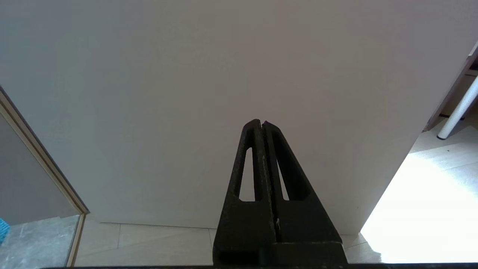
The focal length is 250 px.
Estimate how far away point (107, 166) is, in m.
0.685
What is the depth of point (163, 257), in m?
0.820
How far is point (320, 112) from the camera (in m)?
0.519
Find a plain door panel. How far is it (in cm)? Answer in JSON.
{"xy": [224, 75], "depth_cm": 47.8}
